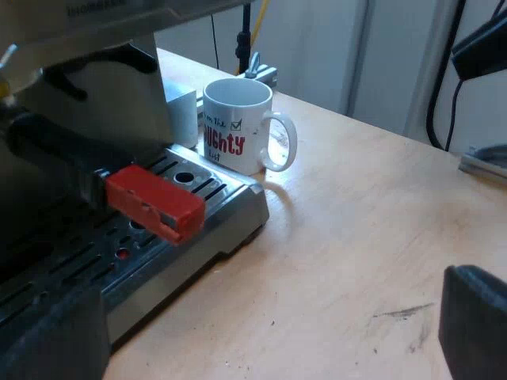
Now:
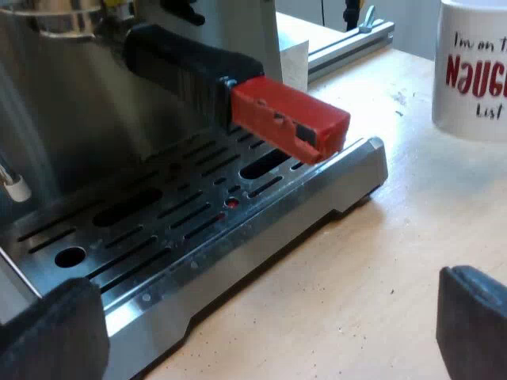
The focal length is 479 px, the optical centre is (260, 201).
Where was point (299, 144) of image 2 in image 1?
[164, 227]
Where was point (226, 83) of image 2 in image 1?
[100, 175]
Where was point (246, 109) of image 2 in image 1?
[119, 196]
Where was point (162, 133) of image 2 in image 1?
[53, 188]
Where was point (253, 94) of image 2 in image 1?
[124, 185]
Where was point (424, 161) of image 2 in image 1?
[302, 198]
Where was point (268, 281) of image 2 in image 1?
[162, 323]
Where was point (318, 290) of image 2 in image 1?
[208, 327]
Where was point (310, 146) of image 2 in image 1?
[172, 230]
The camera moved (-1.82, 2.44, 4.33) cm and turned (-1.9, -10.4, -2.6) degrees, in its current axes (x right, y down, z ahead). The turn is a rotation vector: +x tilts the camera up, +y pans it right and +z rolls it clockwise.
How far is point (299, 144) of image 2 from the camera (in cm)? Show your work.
In image 1: (164, 227)
Lens distortion: small
Corrected for the turn = (164, 227) rotated by (1.9, 10.4, 2.6) degrees = (252, 208)
Parallax in y = 208 - 144 = 64 px
Pixels from centre = 208 - 201 = 7 px
Depth = (focal length · move down - pixels from centre · move ahead) / parallax = (479 · 2.44 - 7 · 4.33) / 64 = (1168.76 - 30.31) / 64 = 1138.45 / 64 = 17.8 cm
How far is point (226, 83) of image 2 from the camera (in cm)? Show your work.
In image 1: (100, 175)
Lens distortion: small
Corrected for the turn = (100, 175) rotated by (1.9, 10.4, 2.6) degrees = (193, 155)
Parallax in y = 155 - 83 = 72 px
Pixels from centre = 155 - 201 = -46 px
Depth = (focal length · move down - pixels from centre · move ahead) / parallax = (479 · 2.44 - (-46) · 4.33) / 72 = (1168.76 - (-199.18)) / 72 = 1367.94 / 72 = 19.0 cm
